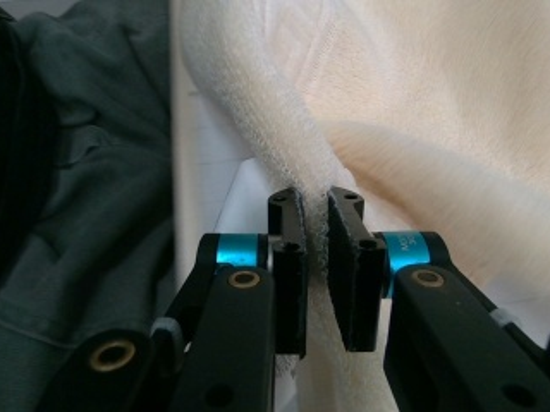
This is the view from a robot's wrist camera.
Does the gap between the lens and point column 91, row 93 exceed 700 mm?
no
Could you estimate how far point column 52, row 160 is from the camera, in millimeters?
The depth is 259 mm.
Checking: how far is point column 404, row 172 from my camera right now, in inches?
It's about 6.3 in away.
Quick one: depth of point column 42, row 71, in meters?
It's 0.273 m away.
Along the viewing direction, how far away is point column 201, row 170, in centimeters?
16.8 cm, roughly.
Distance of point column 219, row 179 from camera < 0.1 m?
no
